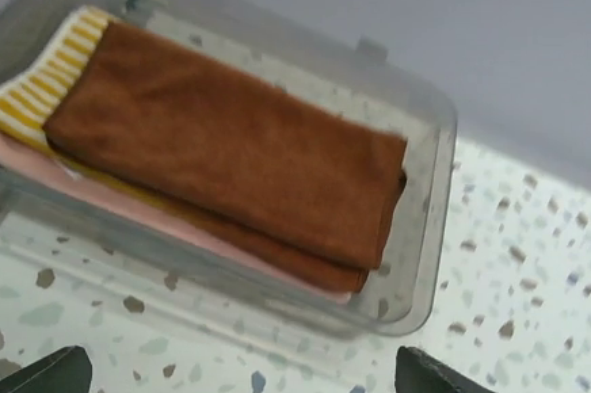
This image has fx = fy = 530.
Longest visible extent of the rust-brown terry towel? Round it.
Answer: around 0.30 m
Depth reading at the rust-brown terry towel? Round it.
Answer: The rust-brown terry towel sits about 0.45 m away.
